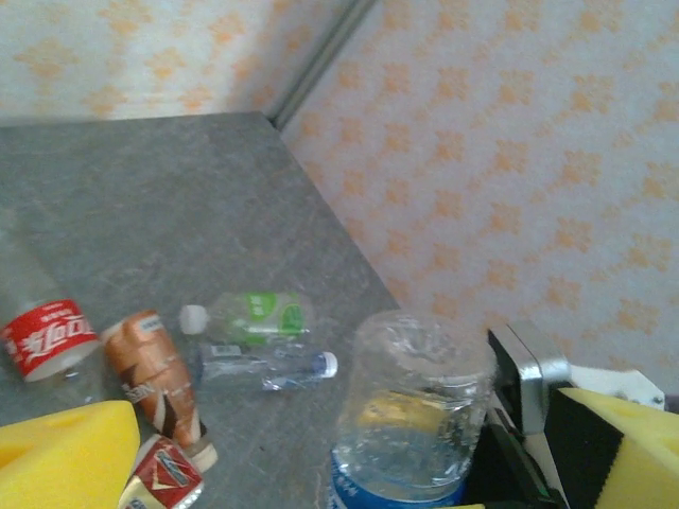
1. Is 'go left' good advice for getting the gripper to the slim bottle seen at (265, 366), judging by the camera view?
Yes.
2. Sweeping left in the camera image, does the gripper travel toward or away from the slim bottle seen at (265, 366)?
Toward.
